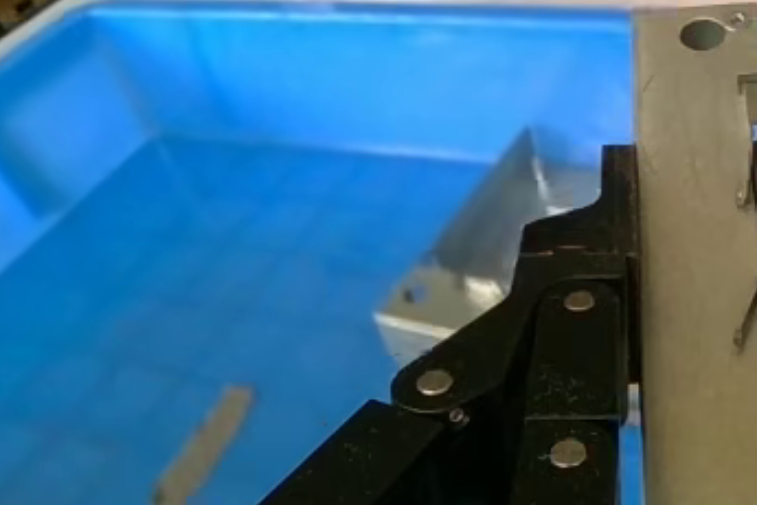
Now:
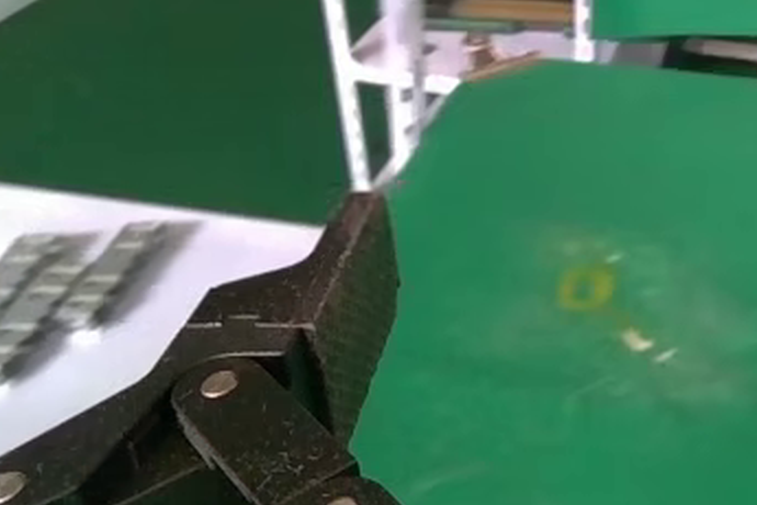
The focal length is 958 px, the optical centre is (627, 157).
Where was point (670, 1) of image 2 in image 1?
out of view
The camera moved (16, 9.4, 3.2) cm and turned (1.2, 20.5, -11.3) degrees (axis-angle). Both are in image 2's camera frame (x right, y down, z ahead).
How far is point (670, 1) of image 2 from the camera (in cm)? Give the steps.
Same point in image 1: out of view, so can't triangulate
Depth by eye ≈ 194.7 cm
